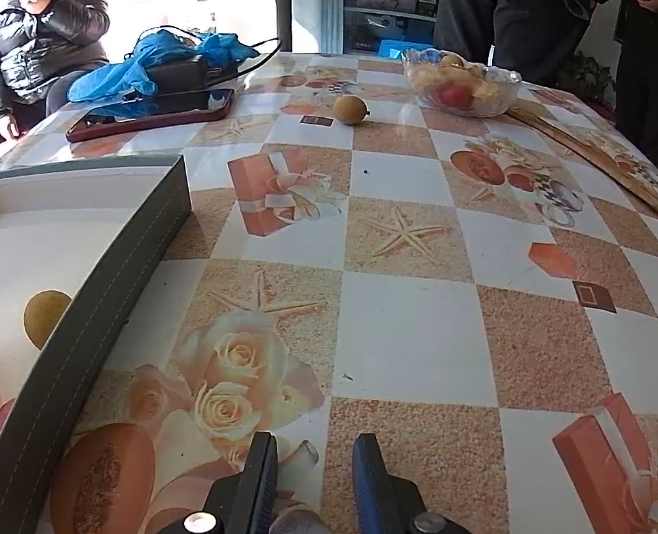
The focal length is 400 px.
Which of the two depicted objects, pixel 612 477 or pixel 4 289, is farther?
pixel 4 289

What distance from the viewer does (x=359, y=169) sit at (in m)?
0.263

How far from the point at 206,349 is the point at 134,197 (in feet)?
0.397

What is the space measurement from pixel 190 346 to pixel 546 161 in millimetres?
325

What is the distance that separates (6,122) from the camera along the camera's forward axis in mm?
975

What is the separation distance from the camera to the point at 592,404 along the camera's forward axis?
0.137 meters

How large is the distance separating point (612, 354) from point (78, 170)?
311mm

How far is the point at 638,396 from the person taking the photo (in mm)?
140

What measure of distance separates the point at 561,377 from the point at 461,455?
0.209 feet

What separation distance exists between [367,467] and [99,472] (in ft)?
0.300

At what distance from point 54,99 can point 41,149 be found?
36.65 inches

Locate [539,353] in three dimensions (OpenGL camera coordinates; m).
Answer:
(0.092, -0.034, -0.156)

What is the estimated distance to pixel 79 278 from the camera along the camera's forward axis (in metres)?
0.176

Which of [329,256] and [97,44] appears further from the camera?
[97,44]

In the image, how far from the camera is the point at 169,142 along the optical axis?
30.0 cm

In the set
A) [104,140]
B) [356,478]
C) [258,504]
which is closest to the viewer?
[258,504]

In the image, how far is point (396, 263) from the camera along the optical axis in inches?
7.59

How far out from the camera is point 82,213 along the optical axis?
21.9cm

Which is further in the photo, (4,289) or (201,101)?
(201,101)

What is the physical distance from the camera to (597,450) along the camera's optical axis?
121mm

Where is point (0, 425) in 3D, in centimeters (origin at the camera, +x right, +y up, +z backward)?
(-11.3, -4.8, -9.6)

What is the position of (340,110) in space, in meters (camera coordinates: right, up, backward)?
(0.010, 0.129, -0.313)

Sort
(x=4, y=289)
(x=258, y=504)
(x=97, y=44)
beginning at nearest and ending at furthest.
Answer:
(x=258, y=504) < (x=4, y=289) < (x=97, y=44)
